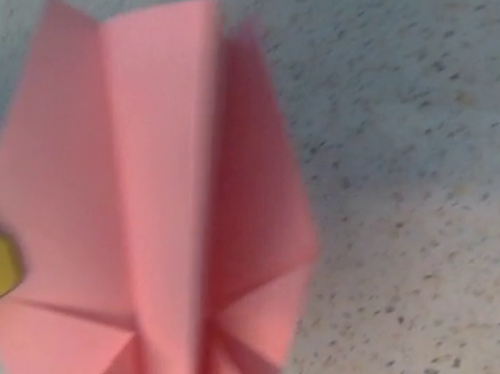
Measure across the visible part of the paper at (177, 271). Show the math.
Real size ≈ 8.2 cm
Opposite edges: (26, 271), (308, 271)
Apparent size = 308 - 26 = 282 px
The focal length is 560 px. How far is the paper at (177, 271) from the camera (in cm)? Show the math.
Distance from the camera = focal length · real size / apparent size = 560 · 8.2 / 282 = 16.3 cm
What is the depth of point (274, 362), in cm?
15.1
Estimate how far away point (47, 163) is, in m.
0.16
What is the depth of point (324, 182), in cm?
22.8
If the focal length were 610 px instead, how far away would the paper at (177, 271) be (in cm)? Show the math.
Distance from the camera = focal length · real size / apparent size = 610 · 8.2 / 282 = 17.7 cm
